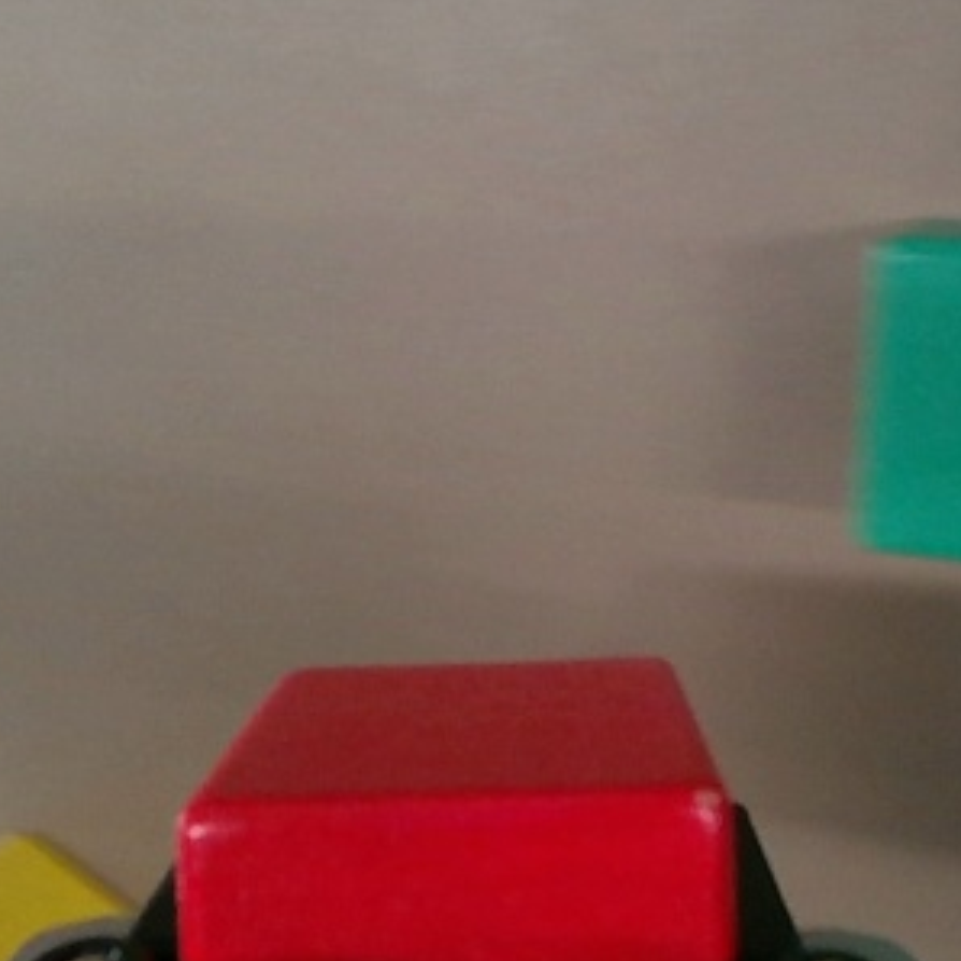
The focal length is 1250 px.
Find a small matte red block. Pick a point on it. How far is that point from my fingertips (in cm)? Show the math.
Where the fingertips would meet: at (493, 865), depth ≈ 16.4 cm
Small matte red block: at (462, 914), depth ≈ 11.3 cm
Ahead = object depth − fingertip depth = 11.3 − 16.4 = -5.1 cm
Right of the fingertips ≈ 0.0 cm
Down from the fingertips ≈ -1.4 cm
Distance = √(ahead² + right² + down²) = √((-5.1)² + 0.0² + (-1.4)²) = 5.3 cm
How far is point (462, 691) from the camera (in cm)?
14.6
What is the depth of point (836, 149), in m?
0.23
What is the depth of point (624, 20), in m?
0.24
